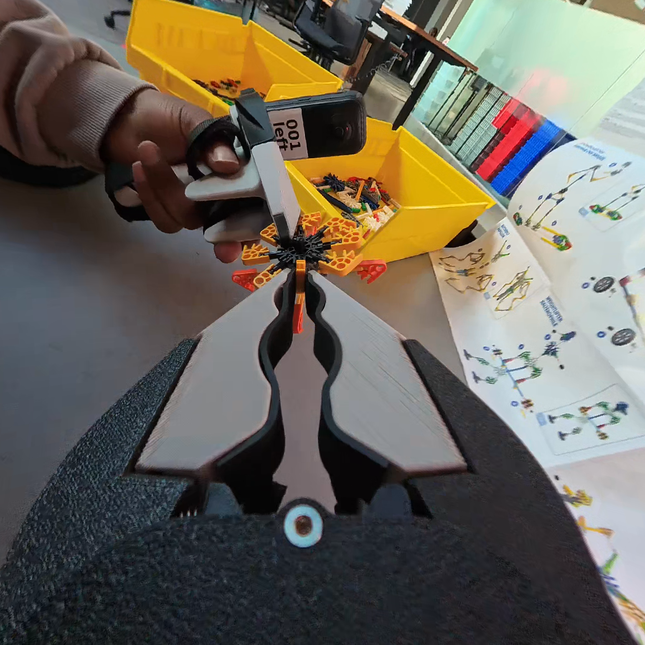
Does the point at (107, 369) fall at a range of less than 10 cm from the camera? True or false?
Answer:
false
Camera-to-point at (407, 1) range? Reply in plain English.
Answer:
That's 312.9 cm.
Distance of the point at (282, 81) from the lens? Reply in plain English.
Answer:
62.1 cm or so.
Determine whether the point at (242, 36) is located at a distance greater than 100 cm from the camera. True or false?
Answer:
false
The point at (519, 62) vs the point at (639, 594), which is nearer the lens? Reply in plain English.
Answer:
The point at (639, 594), I think.
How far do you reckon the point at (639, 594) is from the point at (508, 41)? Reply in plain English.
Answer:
approx 596.3 cm
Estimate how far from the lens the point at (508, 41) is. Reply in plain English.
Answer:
Roughly 433.8 cm from the viewpoint.
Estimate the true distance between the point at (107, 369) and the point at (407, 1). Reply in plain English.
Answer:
They're about 433.9 cm apart.
